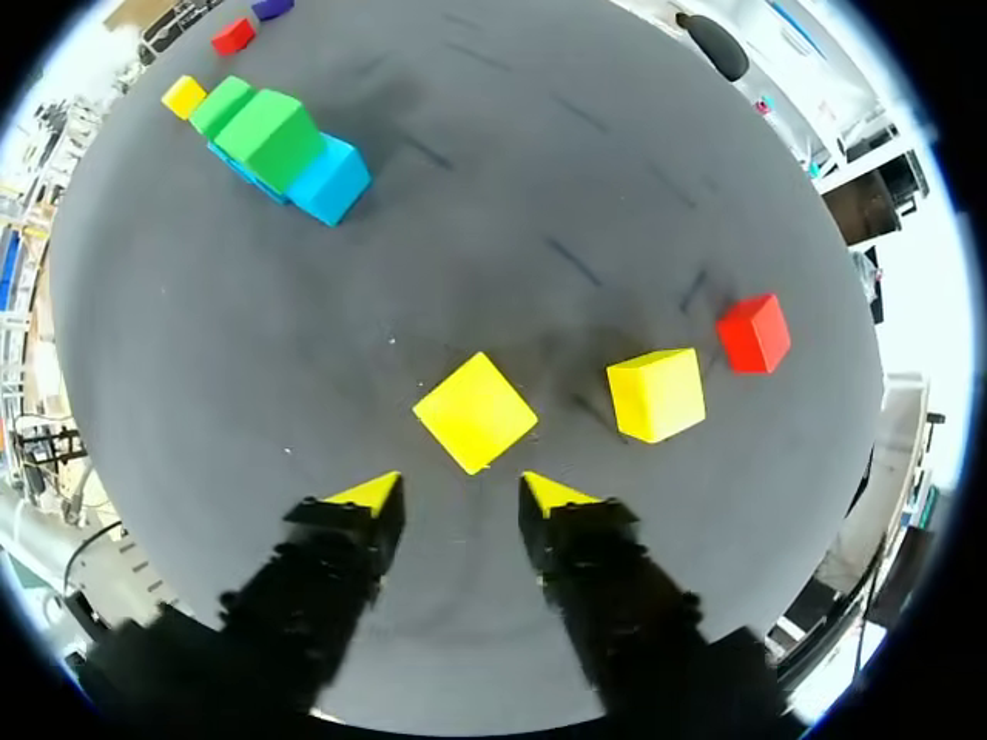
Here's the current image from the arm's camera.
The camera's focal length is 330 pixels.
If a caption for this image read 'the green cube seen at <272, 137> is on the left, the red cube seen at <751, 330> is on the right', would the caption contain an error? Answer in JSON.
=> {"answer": "no"}
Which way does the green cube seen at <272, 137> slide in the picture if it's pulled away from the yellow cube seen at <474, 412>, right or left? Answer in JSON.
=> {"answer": "left"}
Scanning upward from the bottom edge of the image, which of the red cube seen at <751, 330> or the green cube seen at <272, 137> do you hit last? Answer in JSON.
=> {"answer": "the green cube"}
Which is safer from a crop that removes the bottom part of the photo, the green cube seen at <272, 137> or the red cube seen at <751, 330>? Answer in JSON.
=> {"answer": "the green cube"}
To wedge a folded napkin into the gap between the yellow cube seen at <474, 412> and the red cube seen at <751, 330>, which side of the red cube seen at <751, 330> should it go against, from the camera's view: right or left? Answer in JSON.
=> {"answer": "left"}
